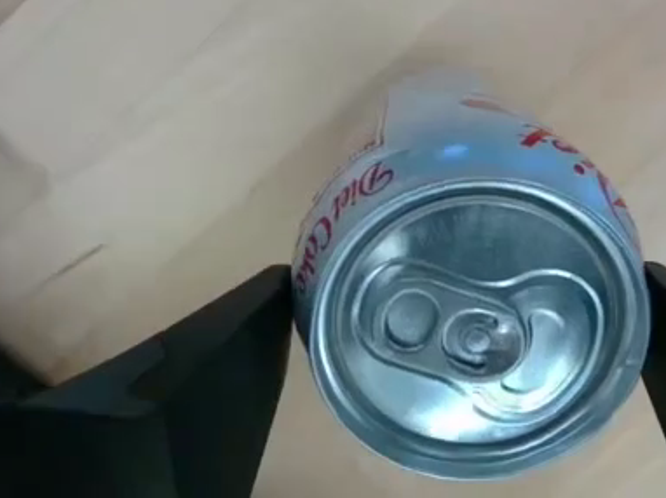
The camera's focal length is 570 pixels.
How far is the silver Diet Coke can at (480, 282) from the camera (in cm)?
10.4
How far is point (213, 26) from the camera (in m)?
0.195
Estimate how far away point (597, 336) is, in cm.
9.7
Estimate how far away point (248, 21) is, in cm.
19.6
